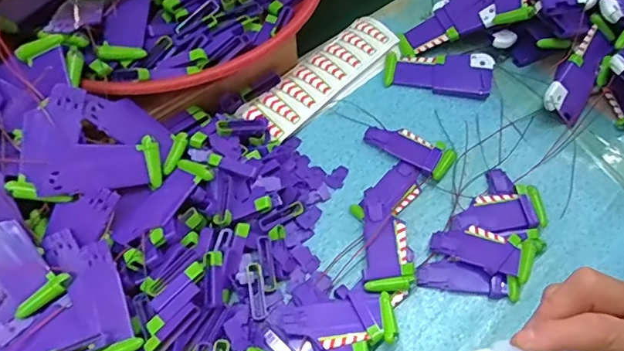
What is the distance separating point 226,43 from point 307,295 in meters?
0.23

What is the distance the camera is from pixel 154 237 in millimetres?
416

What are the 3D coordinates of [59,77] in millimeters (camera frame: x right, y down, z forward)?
(-192, -75, 419)

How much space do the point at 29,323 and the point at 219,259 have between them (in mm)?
143

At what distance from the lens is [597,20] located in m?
0.51

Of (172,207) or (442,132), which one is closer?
(172,207)

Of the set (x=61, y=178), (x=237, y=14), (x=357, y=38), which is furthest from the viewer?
(x=357, y=38)

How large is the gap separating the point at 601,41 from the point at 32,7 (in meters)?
0.57

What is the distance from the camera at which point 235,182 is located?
464 millimetres

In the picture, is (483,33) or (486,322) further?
(483,33)

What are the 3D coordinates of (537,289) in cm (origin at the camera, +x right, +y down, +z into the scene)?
(20.0, 10.1, 42.2)

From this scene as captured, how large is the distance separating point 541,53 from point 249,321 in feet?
1.36

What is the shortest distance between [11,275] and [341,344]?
25.1 cm

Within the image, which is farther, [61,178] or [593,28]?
[593,28]

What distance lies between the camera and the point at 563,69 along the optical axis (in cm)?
50.7

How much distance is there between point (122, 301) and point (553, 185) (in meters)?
0.40

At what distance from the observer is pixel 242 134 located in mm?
491

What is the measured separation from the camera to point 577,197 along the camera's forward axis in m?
0.47

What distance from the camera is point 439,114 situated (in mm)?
531

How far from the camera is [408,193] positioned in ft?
1.57

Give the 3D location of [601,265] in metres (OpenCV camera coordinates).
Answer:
(0.273, 0.085, 0.441)

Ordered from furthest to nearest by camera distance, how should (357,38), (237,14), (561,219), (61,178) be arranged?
1. (357,38)
2. (237,14)
3. (561,219)
4. (61,178)

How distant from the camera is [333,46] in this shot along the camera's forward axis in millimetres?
563
